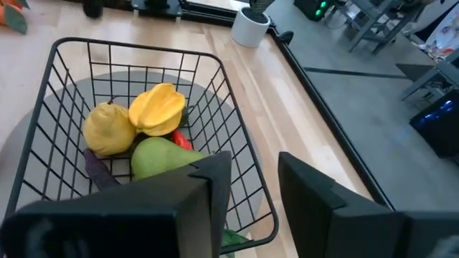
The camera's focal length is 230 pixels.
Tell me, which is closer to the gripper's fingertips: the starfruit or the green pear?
the green pear
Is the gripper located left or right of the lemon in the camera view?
right
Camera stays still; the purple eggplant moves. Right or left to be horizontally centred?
right
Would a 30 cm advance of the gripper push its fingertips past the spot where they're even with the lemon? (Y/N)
Y
